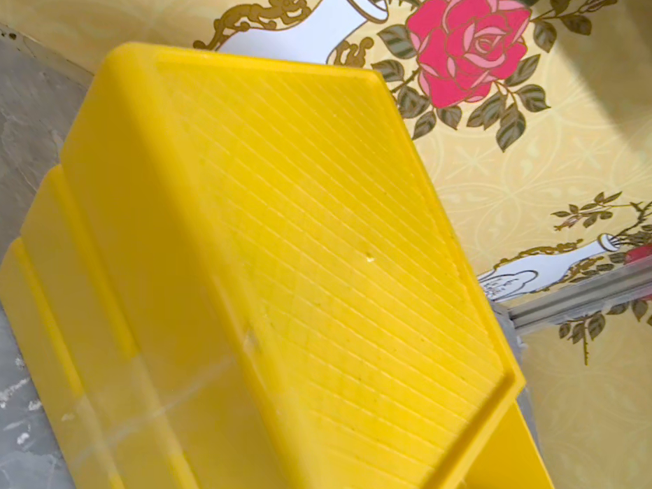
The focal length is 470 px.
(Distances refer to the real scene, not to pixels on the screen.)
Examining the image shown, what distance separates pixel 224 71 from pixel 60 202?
0.309 feet

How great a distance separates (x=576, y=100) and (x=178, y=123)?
0.490m

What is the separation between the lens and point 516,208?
67.7 centimetres

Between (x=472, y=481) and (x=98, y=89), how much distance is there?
31.5 cm

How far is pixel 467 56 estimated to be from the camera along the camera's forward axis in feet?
1.575

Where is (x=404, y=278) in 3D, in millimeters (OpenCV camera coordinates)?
(39, 17, 241)

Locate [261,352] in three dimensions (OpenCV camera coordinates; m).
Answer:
(-0.022, 0.035, 0.155)

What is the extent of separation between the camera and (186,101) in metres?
0.179

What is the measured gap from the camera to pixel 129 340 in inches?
7.86

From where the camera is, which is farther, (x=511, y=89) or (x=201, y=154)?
(x=511, y=89)

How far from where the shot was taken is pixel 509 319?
90.1cm

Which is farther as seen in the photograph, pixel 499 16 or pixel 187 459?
pixel 499 16

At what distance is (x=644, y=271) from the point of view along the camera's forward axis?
805mm

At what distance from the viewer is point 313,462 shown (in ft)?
0.499

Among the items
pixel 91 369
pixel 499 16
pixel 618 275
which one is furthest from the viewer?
pixel 618 275

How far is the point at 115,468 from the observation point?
0.236 m

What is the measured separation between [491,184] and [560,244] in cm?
20.6

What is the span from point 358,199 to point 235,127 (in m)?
0.072

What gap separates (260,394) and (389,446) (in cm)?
6.5

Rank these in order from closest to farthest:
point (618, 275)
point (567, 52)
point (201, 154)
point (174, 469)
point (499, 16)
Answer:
point (201, 154)
point (174, 469)
point (499, 16)
point (567, 52)
point (618, 275)

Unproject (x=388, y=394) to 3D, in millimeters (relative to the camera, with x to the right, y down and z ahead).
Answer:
(26, 61, 198)

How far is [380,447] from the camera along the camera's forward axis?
182mm

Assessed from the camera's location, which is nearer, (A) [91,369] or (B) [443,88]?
(A) [91,369]
